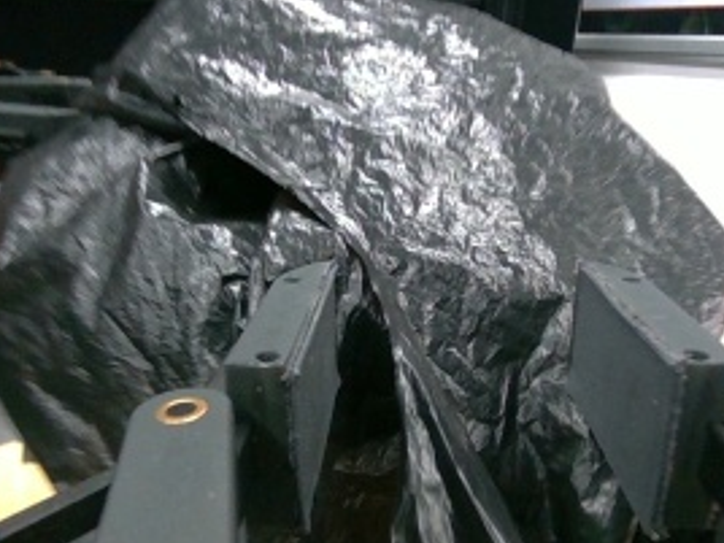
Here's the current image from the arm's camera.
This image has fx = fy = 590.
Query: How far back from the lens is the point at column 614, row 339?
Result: about 8.8 centimeters
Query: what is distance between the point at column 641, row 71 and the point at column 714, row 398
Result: about 175.6 centimeters
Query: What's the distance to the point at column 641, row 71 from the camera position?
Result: about 156.1 centimeters
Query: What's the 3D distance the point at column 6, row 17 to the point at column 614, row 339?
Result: about 131.4 centimeters
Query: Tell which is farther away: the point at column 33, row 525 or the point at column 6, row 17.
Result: the point at column 6, row 17
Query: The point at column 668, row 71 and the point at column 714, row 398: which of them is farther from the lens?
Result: the point at column 668, row 71
